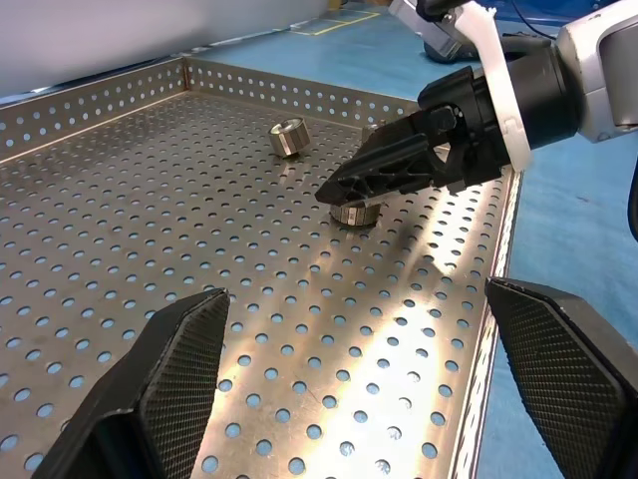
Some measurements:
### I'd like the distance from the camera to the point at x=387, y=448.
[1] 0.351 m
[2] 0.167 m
[2] 0.167 m

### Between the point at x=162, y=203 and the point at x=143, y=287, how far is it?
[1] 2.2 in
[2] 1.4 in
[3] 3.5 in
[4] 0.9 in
[3] 3.5 in

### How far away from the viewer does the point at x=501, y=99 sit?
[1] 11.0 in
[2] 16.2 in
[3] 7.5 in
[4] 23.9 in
[3] 7.5 in

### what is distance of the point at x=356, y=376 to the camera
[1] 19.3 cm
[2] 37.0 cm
[1] 19.3 cm

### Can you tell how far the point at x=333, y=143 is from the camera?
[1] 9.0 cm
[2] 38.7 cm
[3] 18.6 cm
[2] 38.7 cm

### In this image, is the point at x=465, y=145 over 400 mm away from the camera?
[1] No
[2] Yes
[1] No

